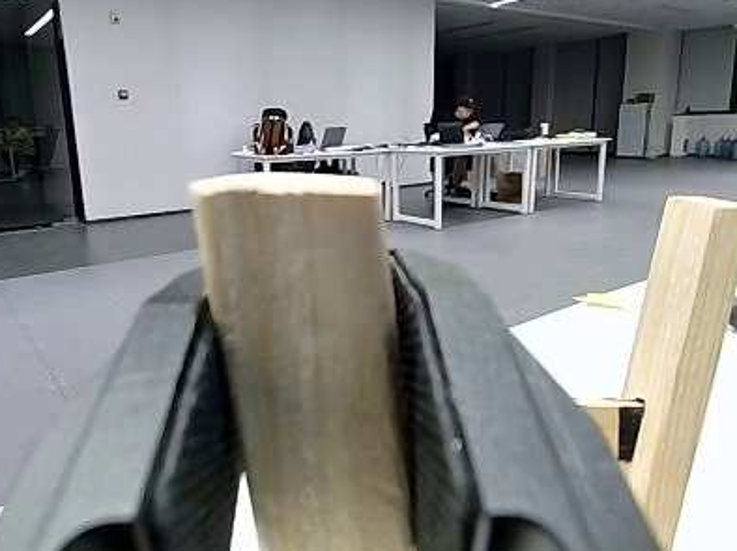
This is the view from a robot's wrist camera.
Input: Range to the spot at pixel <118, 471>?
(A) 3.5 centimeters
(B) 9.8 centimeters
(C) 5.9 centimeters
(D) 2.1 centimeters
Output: (C)
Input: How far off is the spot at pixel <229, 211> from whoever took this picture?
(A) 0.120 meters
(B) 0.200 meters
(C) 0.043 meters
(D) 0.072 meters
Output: (D)
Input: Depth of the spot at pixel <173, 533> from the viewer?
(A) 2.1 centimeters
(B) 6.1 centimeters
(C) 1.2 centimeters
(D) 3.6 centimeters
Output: (B)
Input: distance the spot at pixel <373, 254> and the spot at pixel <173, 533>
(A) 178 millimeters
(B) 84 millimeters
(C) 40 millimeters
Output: (C)
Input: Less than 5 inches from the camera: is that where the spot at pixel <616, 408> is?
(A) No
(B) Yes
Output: (A)
